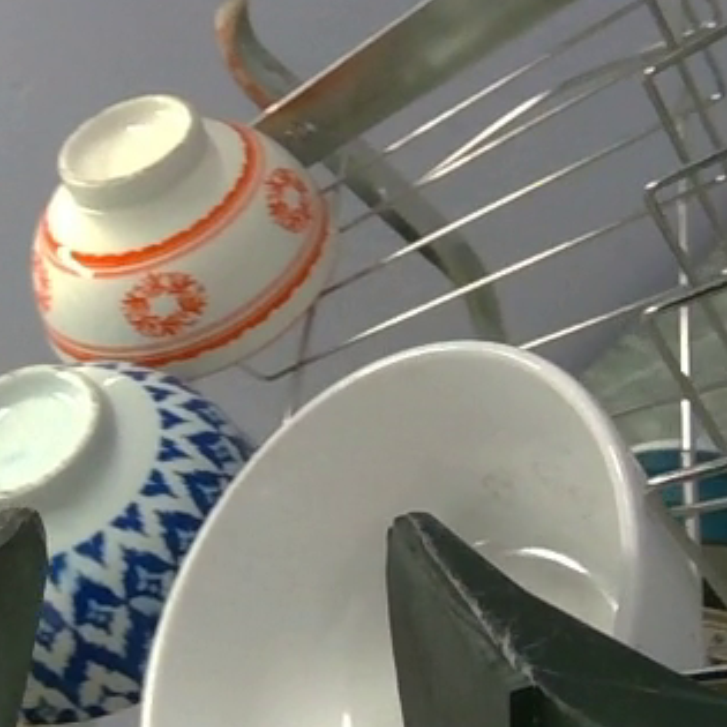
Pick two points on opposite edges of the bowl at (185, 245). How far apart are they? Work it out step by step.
Actual size: about 9.3 cm
Edges: (46, 206), (322, 288)
Size in the image = sqrt((322 - 46)^2 + (288 - 206)^2) = 288 px
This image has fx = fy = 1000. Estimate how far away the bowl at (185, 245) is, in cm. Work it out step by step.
Depth = focal length * actual size / size in the image = 1000 * 9.3 / 288 = 32.3 cm
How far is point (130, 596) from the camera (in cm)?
24.4
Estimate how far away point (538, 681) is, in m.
0.081
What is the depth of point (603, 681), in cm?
8.1
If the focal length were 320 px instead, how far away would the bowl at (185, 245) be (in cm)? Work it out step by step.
Depth = focal length * actual size / size in the image = 320 * 9.3 / 288 = 10.3 cm
